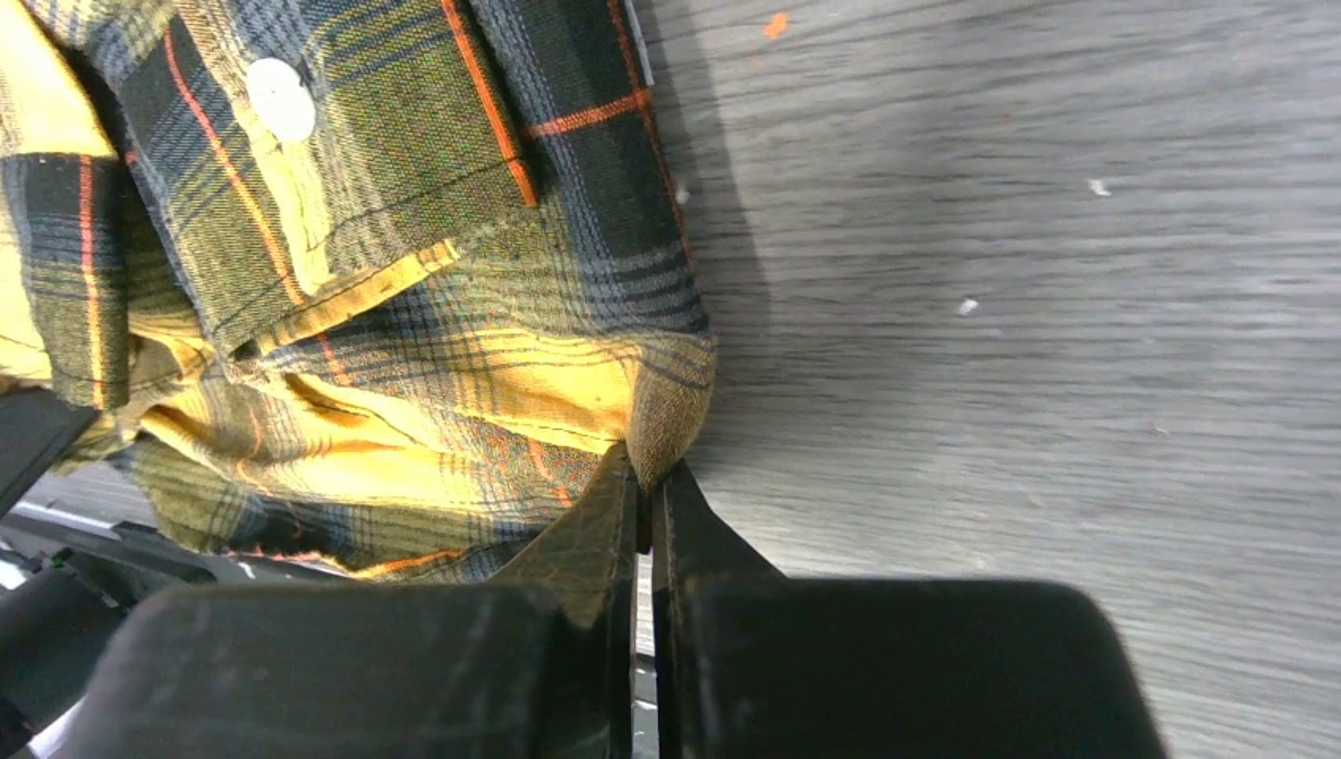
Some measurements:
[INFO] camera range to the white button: 11 cm
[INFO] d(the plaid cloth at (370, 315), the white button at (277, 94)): 5 cm
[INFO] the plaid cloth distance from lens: 15 cm
